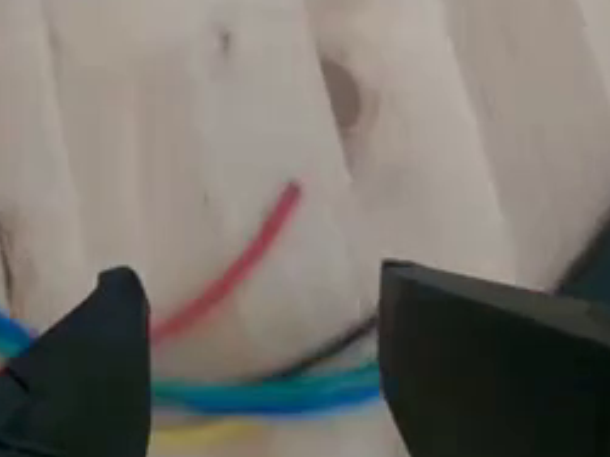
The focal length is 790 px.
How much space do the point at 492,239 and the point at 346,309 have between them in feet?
0.168

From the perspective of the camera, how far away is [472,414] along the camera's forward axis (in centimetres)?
8.8

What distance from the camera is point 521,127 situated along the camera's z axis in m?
0.265

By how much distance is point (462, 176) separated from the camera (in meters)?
0.261

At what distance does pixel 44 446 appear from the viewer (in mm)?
58

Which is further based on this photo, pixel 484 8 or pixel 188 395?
pixel 484 8

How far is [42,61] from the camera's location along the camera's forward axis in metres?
0.252

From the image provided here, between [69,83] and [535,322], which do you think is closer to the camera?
[535,322]

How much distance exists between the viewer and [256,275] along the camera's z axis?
0.251 m

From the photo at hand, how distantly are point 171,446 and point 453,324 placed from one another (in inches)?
6.81

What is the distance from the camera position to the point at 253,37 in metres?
0.259

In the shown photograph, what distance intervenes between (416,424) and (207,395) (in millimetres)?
152

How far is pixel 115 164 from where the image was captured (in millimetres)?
251

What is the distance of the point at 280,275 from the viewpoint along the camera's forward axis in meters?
0.252

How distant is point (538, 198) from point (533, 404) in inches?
7.64

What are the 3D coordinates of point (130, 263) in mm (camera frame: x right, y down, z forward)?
(-56, 11, 248)

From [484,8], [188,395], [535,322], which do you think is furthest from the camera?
[484,8]

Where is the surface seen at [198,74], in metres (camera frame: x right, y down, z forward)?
(-0.036, -0.051, 0.256)

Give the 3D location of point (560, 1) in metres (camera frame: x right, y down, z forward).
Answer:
(0.084, -0.076, 0.271)

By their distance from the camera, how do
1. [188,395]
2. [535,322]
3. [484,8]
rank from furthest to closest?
1. [484,8]
2. [188,395]
3. [535,322]

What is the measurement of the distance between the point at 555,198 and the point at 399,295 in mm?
174

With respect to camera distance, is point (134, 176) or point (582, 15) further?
point (582, 15)

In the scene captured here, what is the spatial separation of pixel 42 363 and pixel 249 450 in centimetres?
18.0
